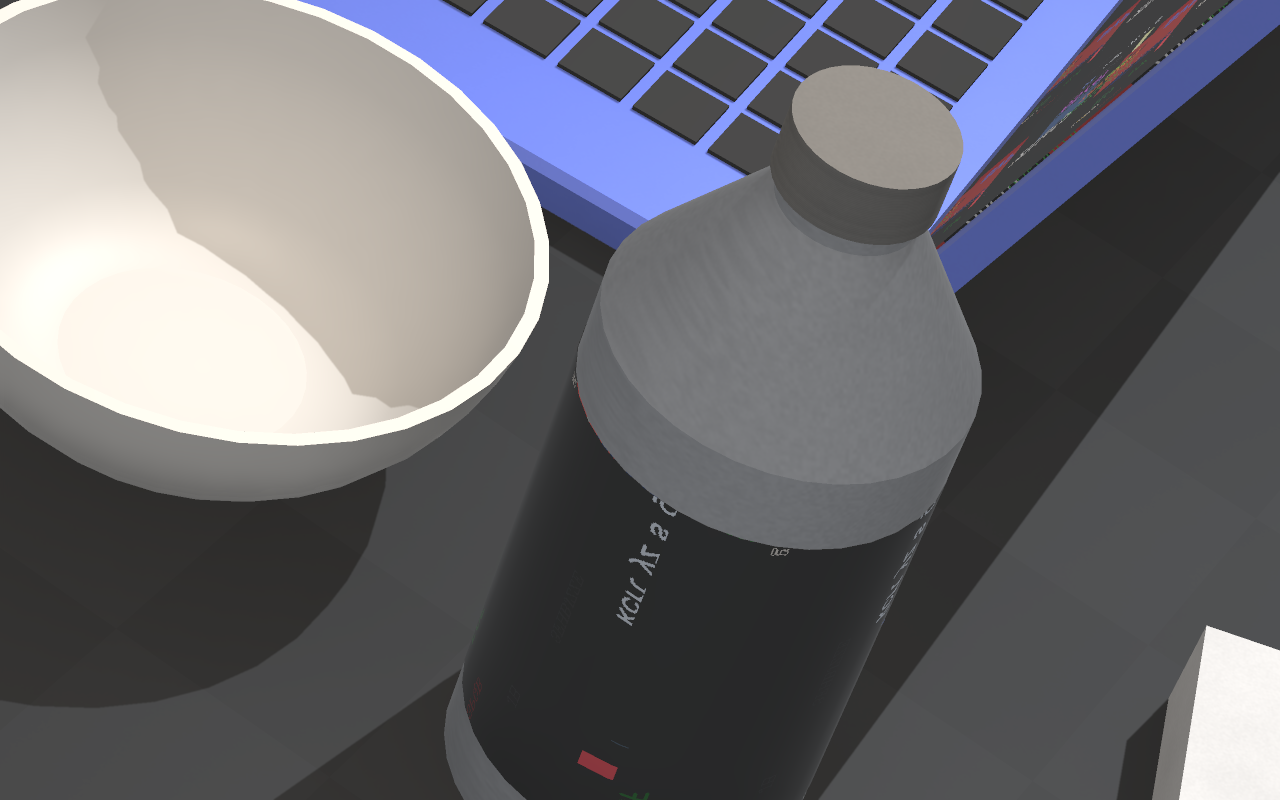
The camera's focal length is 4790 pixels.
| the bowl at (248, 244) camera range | 0.977 m |
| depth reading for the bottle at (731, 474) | 0.811 m |
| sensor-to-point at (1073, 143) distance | 0.939 m |
